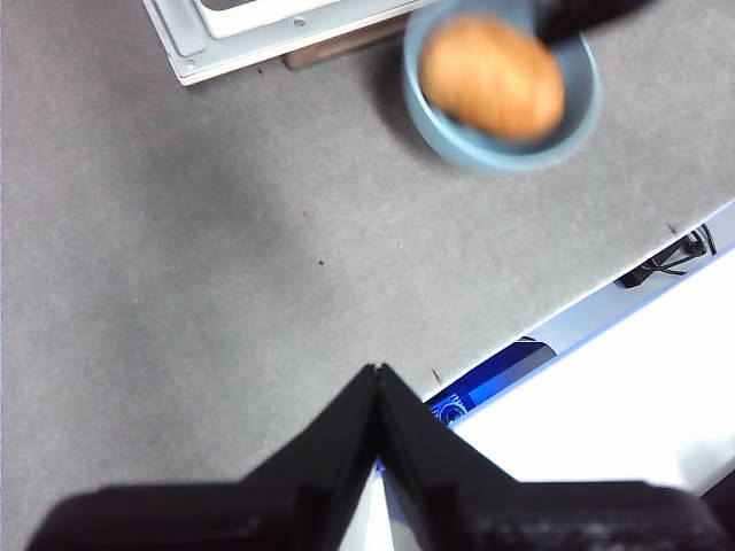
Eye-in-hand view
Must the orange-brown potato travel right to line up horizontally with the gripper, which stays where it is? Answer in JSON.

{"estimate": false}

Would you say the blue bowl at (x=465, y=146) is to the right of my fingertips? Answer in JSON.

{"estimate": true}

